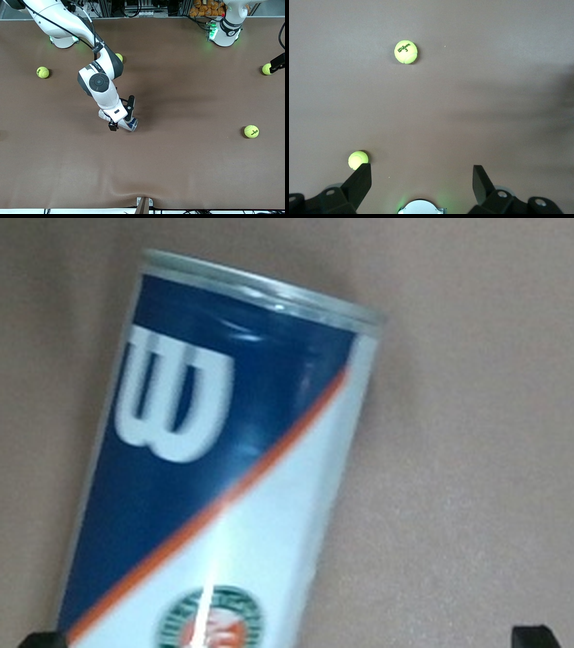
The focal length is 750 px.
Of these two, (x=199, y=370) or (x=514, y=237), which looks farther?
(x=514, y=237)

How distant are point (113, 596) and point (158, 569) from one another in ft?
0.049

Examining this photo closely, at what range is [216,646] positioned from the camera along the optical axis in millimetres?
197

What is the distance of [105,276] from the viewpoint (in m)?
0.259

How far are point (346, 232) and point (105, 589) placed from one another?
141mm

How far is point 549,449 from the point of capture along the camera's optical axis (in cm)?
26.9

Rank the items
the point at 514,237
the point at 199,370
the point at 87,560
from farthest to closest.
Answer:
the point at 514,237 → the point at 87,560 → the point at 199,370

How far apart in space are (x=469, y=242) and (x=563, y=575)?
12.7 centimetres

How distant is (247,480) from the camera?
190mm

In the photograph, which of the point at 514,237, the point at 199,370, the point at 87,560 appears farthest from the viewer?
the point at 514,237

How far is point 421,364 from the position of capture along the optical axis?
265mm

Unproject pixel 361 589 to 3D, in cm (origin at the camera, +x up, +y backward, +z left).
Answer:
(-5.6, -27.6, -2.8)

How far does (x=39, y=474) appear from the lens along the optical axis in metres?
0.271

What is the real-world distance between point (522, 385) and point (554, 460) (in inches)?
1.19

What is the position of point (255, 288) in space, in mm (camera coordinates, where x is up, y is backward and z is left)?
(36, -183, 8)

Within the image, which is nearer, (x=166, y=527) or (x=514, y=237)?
(x=166, y=527)

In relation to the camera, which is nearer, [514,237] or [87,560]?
[87,560]

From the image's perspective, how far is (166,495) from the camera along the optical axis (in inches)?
7.53

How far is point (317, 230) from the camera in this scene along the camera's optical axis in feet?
0.846

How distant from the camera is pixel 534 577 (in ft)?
0.903

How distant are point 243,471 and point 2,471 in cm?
12.0

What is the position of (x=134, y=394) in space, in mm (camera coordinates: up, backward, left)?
(10, -196, 39)

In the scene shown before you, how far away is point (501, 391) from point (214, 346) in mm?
126
